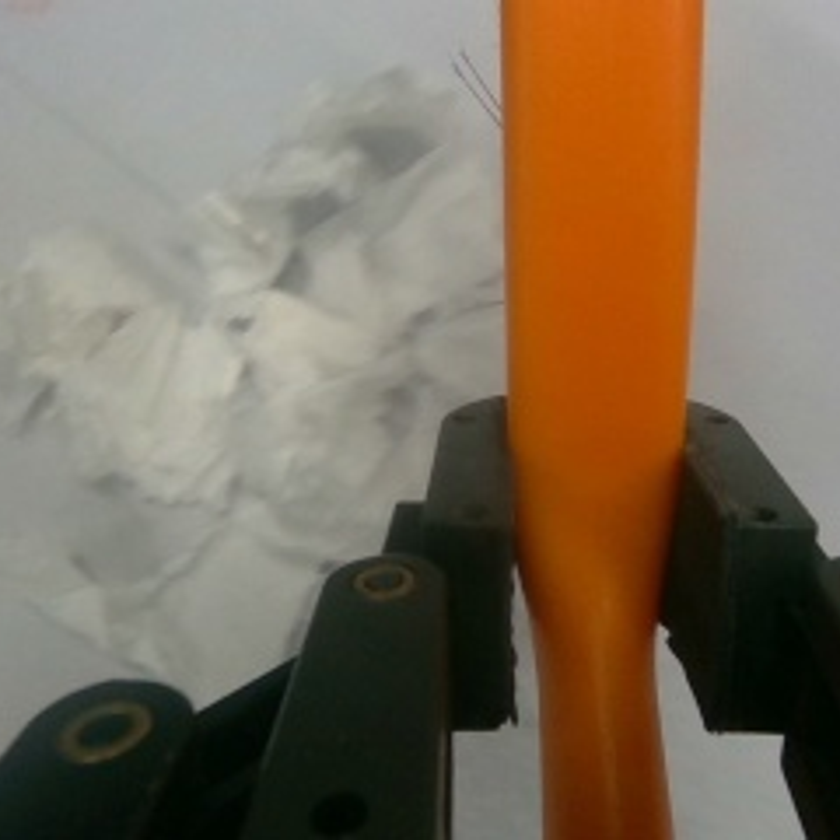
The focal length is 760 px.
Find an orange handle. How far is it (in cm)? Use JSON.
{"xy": [596, 54], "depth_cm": 7.9}
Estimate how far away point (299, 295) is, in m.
0.208
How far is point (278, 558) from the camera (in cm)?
18.9
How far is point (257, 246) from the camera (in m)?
0.212
